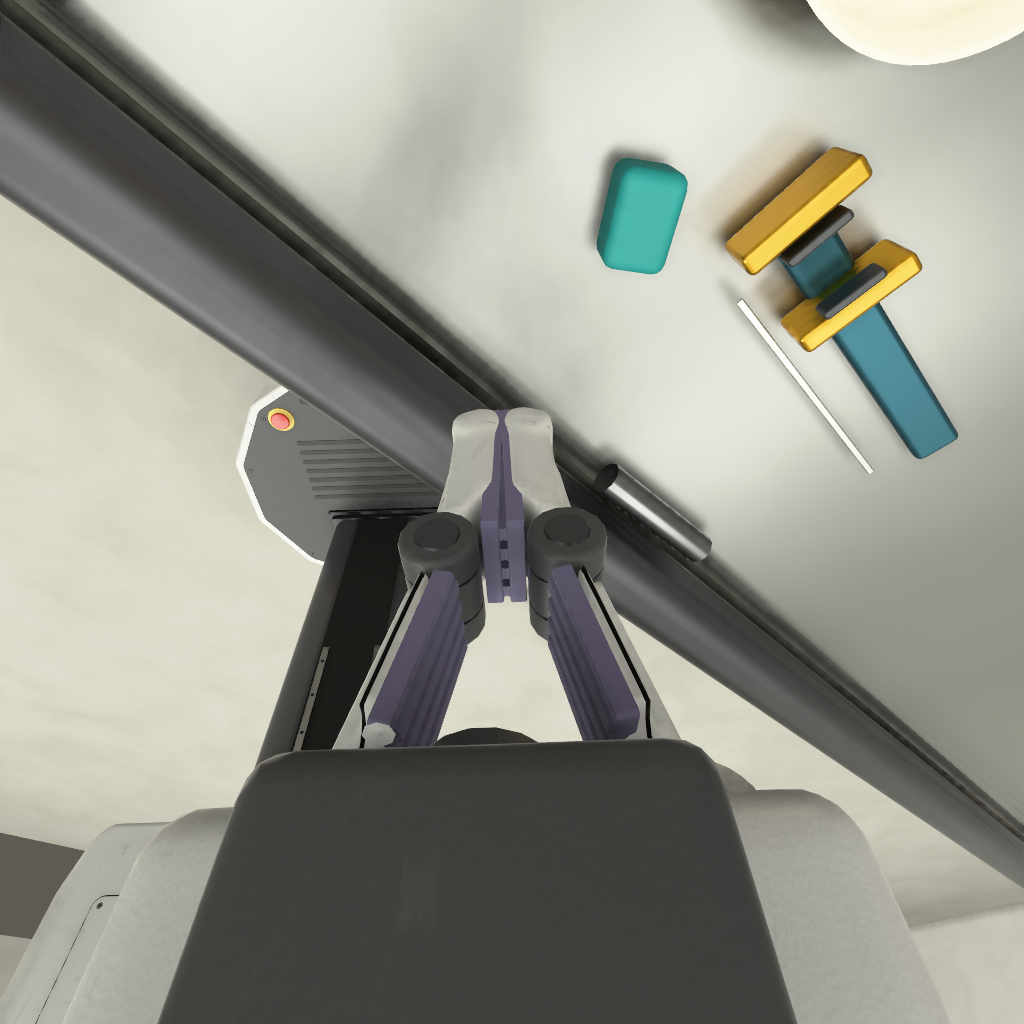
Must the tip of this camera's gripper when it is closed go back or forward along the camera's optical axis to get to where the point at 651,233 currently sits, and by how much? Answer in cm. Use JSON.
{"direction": "forward", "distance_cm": 10.6}

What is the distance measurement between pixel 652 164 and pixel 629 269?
4.2 centimetres

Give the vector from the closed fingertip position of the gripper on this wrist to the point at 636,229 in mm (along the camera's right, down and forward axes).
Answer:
(57, -116, 104)

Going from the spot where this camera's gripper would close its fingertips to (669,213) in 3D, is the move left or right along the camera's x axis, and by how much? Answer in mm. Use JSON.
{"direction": "right", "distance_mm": 70}

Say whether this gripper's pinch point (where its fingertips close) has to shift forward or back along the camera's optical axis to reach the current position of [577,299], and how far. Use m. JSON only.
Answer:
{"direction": "forward", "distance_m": 0.155}

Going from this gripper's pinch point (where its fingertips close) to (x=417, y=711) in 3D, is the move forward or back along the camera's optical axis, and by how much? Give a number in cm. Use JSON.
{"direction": "back", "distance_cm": 5.2}

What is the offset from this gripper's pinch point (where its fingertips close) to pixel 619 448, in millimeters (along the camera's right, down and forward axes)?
(72, -33, 218)

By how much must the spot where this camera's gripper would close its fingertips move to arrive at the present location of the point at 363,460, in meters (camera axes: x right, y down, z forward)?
(-0.290, -0.093, 0.939)

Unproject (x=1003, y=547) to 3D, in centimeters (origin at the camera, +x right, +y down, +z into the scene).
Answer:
(37.8, 2.7, 42.0)

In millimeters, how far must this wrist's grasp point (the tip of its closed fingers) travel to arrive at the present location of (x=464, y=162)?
191

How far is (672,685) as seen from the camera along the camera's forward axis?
208.5cm

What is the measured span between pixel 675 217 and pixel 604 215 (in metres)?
0.03

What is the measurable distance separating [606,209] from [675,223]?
33 mm

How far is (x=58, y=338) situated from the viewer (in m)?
1.17

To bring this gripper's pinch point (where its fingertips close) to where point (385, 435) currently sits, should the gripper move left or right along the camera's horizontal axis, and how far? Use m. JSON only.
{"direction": "left", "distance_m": 0.064}

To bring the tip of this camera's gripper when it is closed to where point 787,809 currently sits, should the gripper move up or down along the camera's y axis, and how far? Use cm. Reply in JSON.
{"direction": "down", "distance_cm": 3.7}

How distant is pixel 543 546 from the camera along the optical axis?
0.323ft

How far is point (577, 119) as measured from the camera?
0.24 meters

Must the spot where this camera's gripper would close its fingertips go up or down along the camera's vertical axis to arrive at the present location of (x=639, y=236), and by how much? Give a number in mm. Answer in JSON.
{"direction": "up", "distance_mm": 114}

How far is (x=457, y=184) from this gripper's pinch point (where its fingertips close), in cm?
19.0
